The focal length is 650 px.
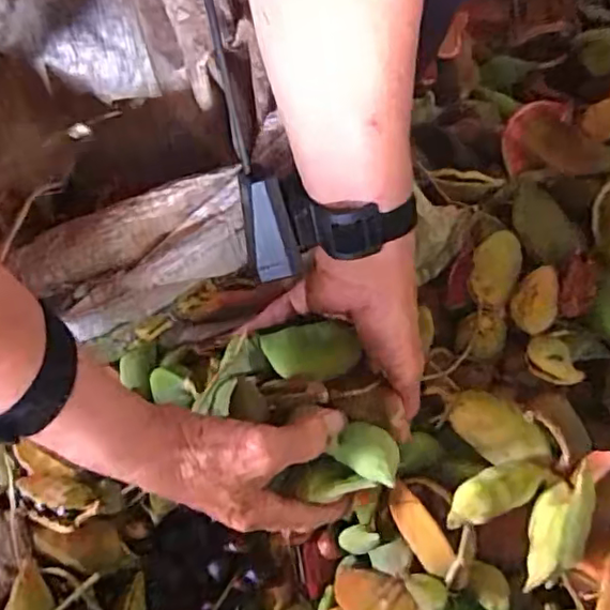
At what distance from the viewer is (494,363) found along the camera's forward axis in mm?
545

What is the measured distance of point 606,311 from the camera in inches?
20.69

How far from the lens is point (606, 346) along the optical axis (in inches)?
22.85

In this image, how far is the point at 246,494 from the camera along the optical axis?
40.1cm

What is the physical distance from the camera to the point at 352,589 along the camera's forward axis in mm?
470

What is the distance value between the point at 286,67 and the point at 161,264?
146 mm

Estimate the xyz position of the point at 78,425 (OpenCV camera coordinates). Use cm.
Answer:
(-12.4, 6.7, 35.0)

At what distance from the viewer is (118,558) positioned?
530 millimetres

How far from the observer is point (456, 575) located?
440 millimetres

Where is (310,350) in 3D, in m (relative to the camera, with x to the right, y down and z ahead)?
(0.004, 0.035, 0.480)

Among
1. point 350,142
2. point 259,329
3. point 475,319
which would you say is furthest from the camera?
point 475,319

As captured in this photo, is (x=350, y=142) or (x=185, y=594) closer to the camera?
(x=350, y=142)

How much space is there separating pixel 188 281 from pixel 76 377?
116 mm

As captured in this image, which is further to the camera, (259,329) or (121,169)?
(121,169)

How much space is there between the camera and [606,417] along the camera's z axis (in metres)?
0.583

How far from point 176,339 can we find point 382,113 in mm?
279

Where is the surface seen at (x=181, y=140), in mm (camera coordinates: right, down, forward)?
(-117, -153, 620)

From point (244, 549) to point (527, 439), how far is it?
246mm

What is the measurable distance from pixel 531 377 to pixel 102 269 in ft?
1.144

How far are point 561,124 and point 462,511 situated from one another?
379mm

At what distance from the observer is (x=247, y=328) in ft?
1.572

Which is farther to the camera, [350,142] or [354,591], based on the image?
[354,591]

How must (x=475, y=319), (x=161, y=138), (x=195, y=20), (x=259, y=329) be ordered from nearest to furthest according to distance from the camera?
(x=195, y=20) → (x=259, y=329) → (x=475, y=319) → (x=161, y=138)
